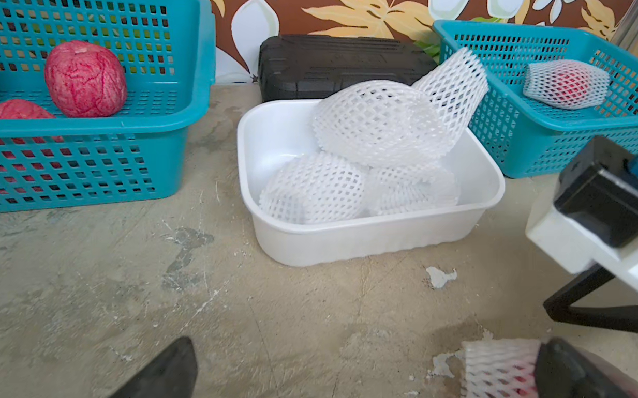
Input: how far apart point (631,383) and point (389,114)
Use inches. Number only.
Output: 9.5
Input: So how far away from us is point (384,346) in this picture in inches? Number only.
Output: 10.8
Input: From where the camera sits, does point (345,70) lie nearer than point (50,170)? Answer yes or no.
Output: no
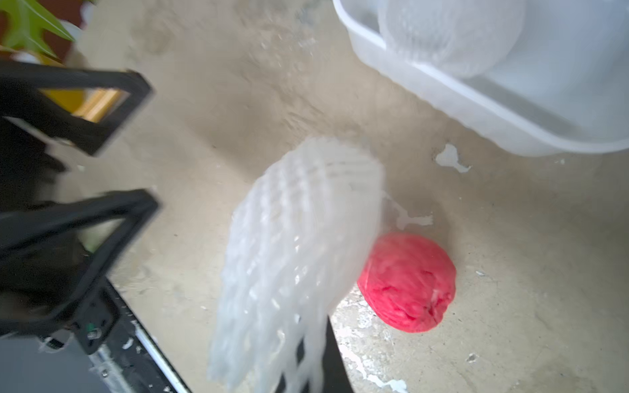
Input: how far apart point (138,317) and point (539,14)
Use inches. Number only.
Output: 21.2
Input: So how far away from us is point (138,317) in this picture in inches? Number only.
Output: 11.9
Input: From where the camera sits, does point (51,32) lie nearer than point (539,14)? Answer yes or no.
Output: no
